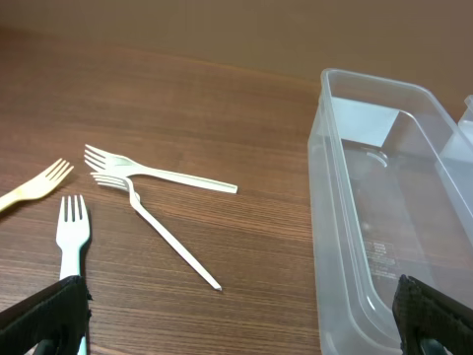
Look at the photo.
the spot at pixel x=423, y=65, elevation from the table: 6.3 cm
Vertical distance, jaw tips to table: 14.8 cm
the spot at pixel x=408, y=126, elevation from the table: 5.3 cm
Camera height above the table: 23.5 cm
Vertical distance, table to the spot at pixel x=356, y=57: 5.5 cm
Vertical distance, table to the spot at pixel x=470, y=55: 9.4 cm
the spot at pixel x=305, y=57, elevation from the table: 3.8 cm
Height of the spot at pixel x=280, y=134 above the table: 0.0 cm
